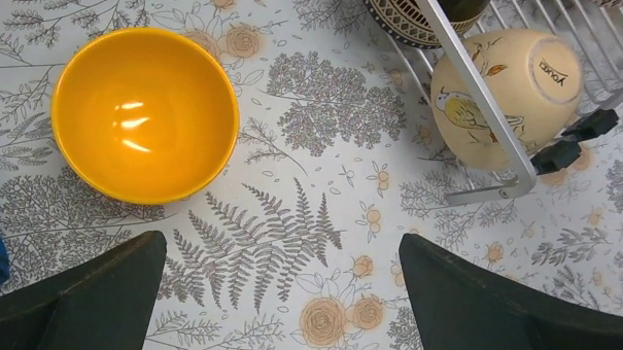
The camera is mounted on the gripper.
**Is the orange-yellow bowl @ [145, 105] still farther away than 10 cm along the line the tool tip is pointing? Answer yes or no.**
Yes.

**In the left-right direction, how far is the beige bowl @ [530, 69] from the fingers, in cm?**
Probably 16.6 cm right.

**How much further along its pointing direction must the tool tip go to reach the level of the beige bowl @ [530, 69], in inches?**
Roughly 6.2 in.

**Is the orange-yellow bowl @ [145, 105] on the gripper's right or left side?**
From what I can see, left.

